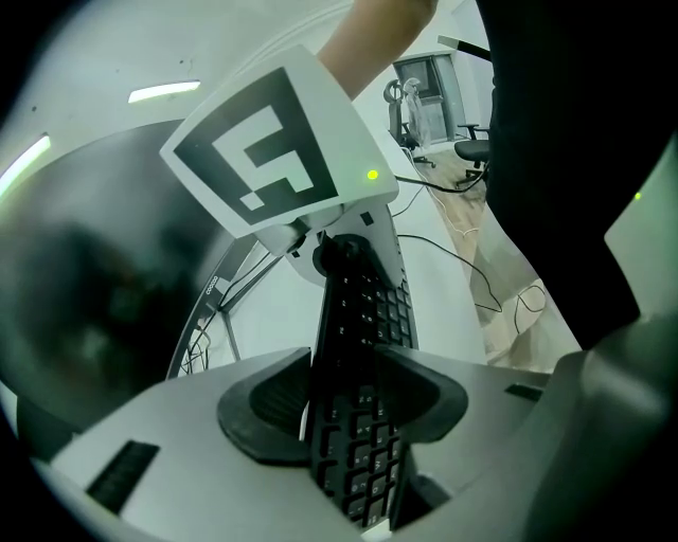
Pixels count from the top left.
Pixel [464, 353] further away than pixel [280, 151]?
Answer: Yes
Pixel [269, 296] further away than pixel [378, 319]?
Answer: Yes
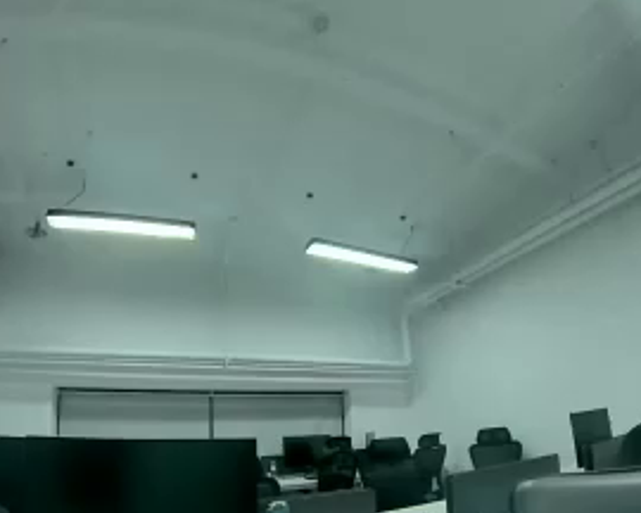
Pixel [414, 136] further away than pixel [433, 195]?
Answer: No
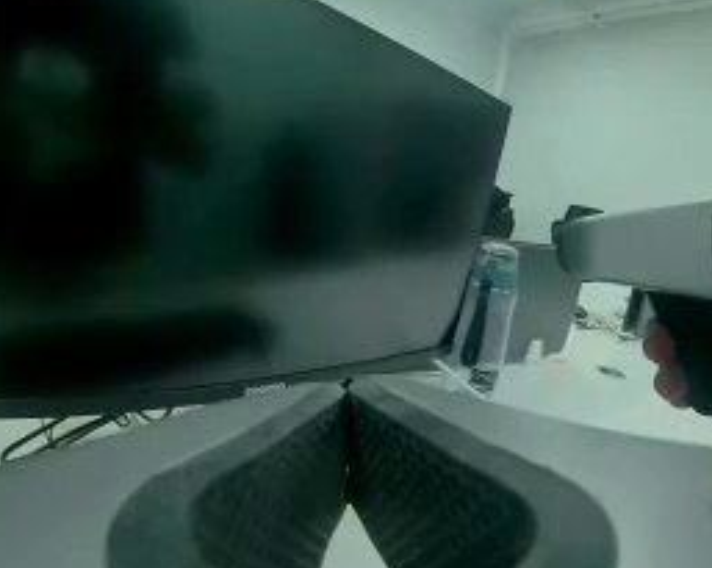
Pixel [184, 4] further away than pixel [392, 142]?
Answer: No
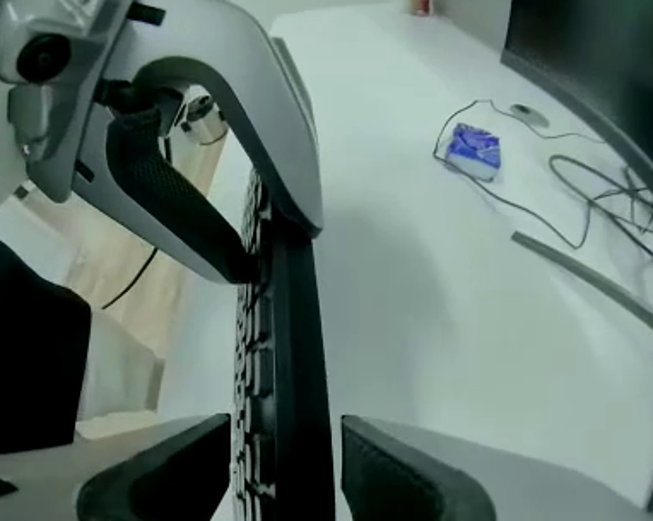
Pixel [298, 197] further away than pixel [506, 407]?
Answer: No
